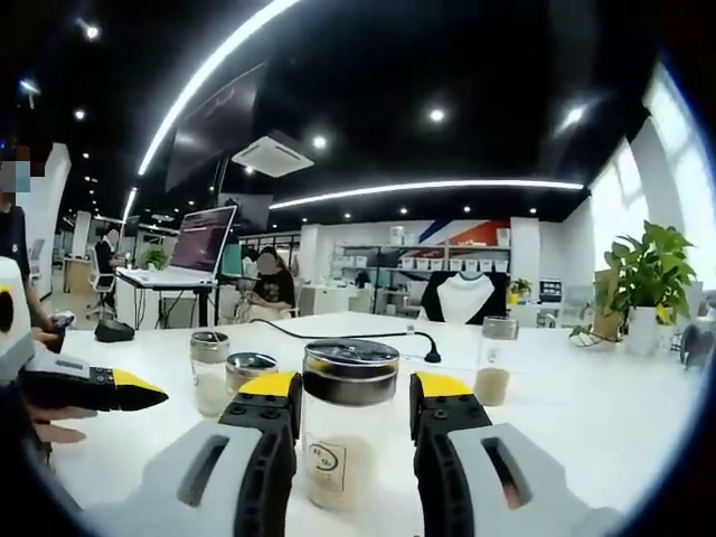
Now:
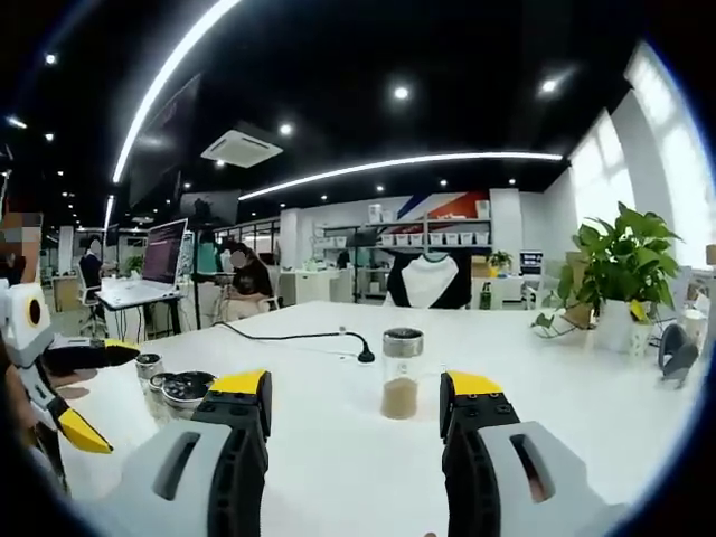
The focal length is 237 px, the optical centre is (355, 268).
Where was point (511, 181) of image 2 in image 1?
[532, 210]
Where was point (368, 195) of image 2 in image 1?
[391, 216]
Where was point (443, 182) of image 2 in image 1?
[466, 209]
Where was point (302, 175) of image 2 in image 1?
[329, 190]
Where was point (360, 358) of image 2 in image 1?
[427, 358]
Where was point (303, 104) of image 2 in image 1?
[339, 118]
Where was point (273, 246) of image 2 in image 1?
[291, 260]
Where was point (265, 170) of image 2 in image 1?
[293, 182]
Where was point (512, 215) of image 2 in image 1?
[532, 244]
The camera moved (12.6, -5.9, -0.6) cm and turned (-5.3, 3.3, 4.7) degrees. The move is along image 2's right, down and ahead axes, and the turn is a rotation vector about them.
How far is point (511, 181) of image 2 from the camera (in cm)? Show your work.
Match in image 1: (532, 210)
Lens distortion: too large to triangulate
Depth ≈ 410.8 cm
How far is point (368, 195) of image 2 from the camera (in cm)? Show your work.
Match in image 1: (391, 216)
Lens distortion: small
With the camera's turn undone = (391, 216) rotated by (5.3, -3.3, -4.7) degrees = (373, 191)
Shift in x = 373 − 368 = 5 px, too small to triangulate
Depth ≈ 581.6 cm
